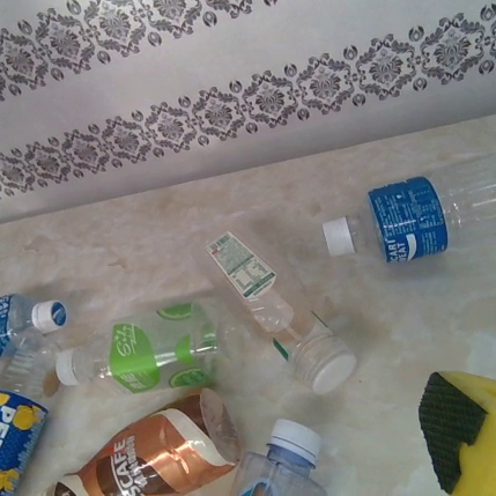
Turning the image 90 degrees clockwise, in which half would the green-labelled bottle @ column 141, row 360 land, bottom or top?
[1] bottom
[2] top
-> 2
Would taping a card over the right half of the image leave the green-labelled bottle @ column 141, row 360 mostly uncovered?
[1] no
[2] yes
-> 2
